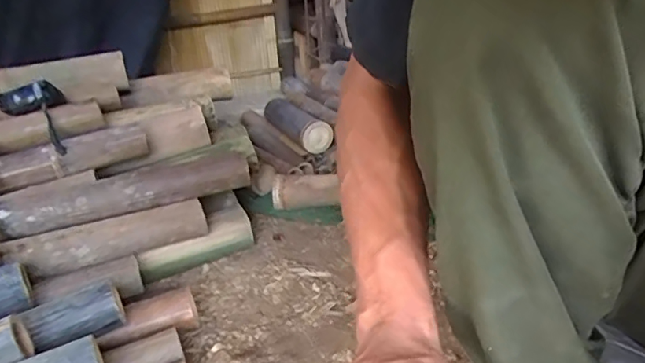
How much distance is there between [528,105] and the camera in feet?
0.721

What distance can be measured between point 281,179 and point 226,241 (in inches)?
7.39

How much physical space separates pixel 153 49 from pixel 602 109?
5.678 feet

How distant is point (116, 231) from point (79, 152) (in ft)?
0.467

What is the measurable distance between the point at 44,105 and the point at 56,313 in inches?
16.54

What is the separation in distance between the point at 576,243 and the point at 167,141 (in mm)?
738

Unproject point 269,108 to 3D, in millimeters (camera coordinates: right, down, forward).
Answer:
(-141, -195, 1324)

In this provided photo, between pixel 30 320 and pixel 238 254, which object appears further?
pixel 238 254

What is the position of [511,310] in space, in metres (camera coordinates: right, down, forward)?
(0.108, 0.074, 0.285)

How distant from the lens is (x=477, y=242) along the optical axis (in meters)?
0.267

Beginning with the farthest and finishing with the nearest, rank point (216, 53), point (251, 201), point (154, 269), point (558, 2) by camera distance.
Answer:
point (216, 53) → point (251, 201) → point (154, 269) → point (558, 2)

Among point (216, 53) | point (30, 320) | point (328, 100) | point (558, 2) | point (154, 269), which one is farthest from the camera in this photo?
point (216, 53)

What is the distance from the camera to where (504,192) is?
24.2 centimetres

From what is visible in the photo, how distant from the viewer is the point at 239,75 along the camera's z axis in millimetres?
2182

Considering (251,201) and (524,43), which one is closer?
(524,43)

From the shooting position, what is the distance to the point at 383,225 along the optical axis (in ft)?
1.164

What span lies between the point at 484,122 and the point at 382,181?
153 mm

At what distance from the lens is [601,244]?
26.4 centimetres

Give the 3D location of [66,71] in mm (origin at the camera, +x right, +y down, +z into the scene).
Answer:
(-477, -204, 928)

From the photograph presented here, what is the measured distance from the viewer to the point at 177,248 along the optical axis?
771 millimetres

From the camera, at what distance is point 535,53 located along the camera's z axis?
0.672 ft

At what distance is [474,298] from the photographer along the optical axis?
290 mm

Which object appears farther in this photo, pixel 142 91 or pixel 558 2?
pixel 142 91
